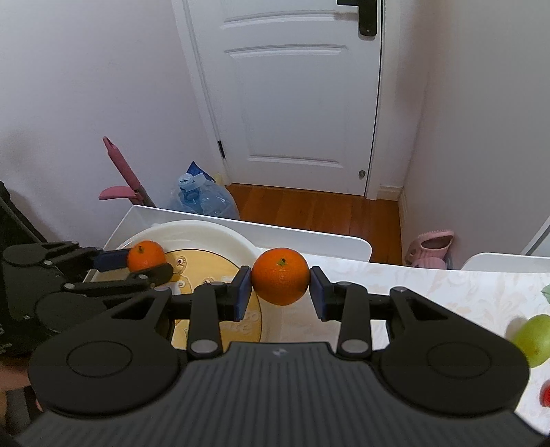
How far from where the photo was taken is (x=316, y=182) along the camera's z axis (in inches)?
53.76

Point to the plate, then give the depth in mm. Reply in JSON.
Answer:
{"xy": [206, 230], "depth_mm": 253}

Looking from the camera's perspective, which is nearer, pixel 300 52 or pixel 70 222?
pixel 70 222

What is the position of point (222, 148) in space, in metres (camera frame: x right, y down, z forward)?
(-0.300, -0.340, 1.329)

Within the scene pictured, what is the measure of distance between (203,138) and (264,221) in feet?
1.777

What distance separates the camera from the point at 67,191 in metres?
0.547

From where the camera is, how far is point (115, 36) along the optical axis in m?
0.568

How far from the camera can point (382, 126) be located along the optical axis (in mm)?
1010

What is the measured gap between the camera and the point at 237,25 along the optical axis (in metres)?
0.824

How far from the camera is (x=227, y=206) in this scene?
34.26 inches

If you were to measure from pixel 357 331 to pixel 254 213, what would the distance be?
131.7 cm

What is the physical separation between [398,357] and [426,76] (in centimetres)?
107.9

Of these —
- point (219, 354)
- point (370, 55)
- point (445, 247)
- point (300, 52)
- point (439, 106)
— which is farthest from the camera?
point (300, 52)

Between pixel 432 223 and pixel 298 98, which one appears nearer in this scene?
pixel 432 223

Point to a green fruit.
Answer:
(531, 339)

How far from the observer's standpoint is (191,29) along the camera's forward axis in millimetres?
854

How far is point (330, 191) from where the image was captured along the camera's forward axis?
139.4 centimetres

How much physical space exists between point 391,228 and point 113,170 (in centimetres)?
123.9

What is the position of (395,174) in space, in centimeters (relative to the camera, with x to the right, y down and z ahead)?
(58.9, -18.4, 119.0)

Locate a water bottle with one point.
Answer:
(203, 196)
